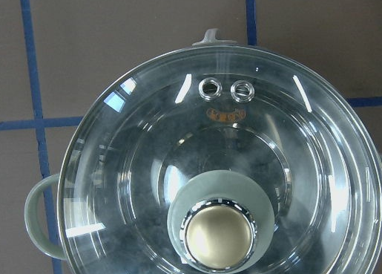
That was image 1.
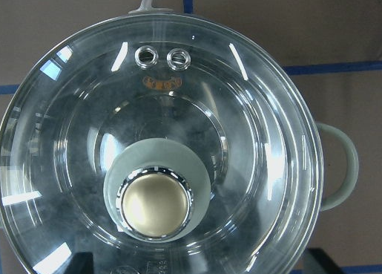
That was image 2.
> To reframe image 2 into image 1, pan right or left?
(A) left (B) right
(A) left
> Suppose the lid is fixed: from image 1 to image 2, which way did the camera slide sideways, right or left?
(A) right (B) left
(A) right
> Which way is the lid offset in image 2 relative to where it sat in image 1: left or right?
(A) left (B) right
(A) left
